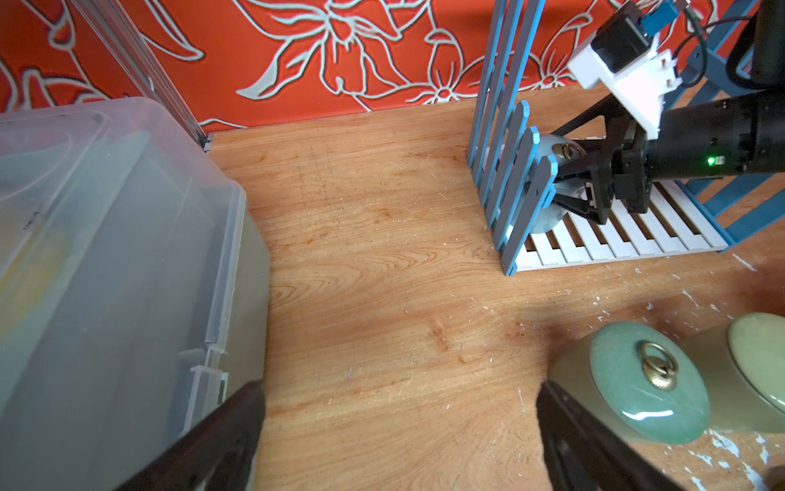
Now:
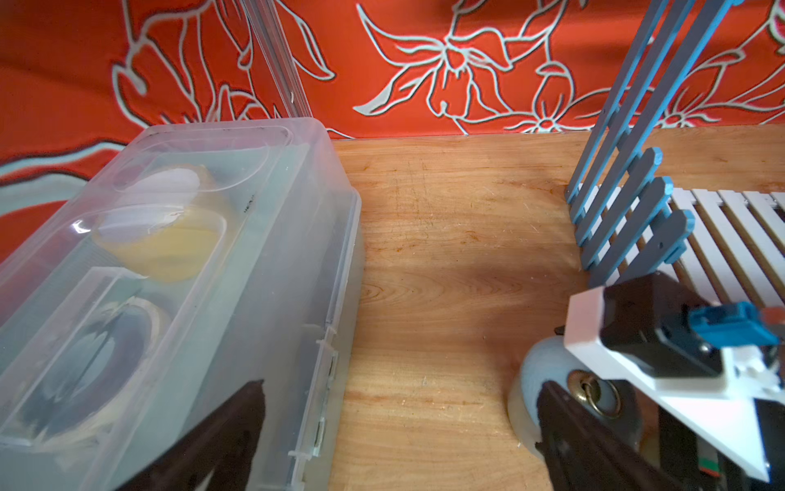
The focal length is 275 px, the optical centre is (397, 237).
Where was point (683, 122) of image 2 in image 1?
[556, 82]
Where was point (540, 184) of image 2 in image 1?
[444, 152]
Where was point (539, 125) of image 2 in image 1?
[437, 96]
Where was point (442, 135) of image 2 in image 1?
[344, 114]
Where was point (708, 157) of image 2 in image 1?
[577, 111]
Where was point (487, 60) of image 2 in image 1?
[375, 29]
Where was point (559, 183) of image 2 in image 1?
[460, 149]
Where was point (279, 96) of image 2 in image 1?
[132, 82]
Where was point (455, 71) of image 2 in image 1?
[344, 43]
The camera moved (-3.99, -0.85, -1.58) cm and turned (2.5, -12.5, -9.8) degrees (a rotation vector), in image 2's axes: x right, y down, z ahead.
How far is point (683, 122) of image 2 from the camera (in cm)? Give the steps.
Match in image 1: (556, 82)
Lens distortion: small, but non-square pixels can throw off triangulation
Depth ≈ 52.6 cm
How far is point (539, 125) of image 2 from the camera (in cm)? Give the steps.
Match in image 1: (437, 96)
Lens distortion: small, but non-square pixels can throw off triangulation
Depth ≈ 55.6 cm
